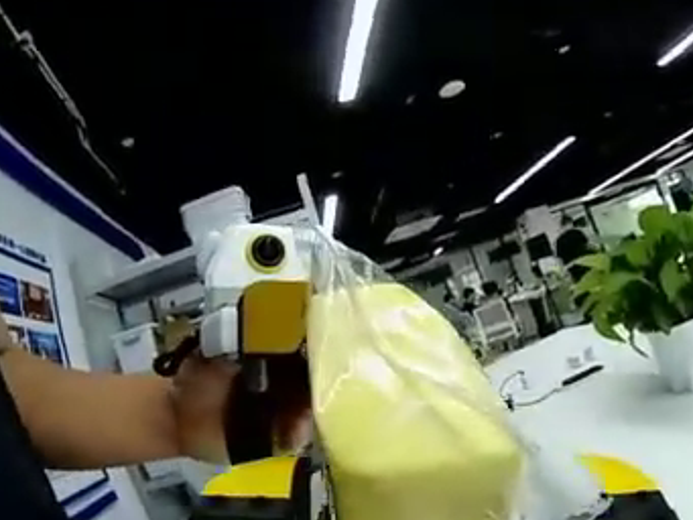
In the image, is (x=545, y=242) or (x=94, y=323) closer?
(x=94, y=323)

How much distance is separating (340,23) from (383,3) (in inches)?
11.19

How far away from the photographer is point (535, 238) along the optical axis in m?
5.22

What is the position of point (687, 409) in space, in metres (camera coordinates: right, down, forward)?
(0.503, 0.230, 0.464)

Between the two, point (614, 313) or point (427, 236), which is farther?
point (427, 236)

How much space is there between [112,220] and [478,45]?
3.15m

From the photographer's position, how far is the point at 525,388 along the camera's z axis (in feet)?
3.40

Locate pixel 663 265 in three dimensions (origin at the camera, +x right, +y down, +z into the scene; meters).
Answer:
(0.459, 0.005, 0.502)

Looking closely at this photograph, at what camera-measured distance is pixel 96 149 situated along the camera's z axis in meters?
2.63

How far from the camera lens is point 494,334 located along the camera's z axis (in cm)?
494.8

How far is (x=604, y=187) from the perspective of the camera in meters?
4.72

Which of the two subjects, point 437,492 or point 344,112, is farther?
point 344,112

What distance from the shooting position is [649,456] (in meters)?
0.42

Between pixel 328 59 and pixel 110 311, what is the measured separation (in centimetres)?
225.3

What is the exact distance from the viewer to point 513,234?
549.8cm

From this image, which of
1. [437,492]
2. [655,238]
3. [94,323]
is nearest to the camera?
[437,492]

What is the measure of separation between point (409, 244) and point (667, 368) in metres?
5.24

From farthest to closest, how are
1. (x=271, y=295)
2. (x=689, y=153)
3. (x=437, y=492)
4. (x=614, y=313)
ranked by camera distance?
(x=689, y=153) → (x=614, y=313) → (x=271, y=295) → (x=437, y=492)

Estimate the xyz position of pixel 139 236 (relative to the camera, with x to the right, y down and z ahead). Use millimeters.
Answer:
(-1991, -226, 3745)

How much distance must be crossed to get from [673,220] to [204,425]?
0.65m

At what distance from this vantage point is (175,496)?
2260mm

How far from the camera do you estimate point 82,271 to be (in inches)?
96.58

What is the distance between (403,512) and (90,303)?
292.3 cm
